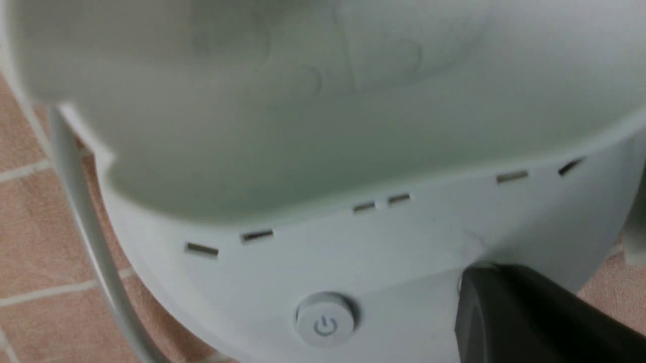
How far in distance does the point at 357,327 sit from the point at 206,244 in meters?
0.047

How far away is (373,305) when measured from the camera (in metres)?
0.123

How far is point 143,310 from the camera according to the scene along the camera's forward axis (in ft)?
0.503

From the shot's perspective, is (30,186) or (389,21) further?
(30,186)

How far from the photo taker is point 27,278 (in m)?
0.151

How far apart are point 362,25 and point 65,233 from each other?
0.113m

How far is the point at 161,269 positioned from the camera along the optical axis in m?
0.119

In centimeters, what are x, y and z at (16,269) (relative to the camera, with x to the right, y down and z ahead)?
(-10.1, 2.7, 15.0)

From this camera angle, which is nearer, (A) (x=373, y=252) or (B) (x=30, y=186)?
(A) (x=373, y=252)

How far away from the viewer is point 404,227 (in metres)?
0.116

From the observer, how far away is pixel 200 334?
0.128 metres

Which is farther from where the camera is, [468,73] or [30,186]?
[30,186]

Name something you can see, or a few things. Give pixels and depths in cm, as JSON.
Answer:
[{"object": "power button", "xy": [325, 322], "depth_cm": 12.1}]

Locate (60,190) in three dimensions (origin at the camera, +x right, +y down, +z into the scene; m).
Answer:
(-0.082, 0.001, 0.142)

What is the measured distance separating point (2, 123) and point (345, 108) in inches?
4.07

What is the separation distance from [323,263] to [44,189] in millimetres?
91

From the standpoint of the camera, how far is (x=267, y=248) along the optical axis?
0.117 metres

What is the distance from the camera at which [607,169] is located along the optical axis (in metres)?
0.113
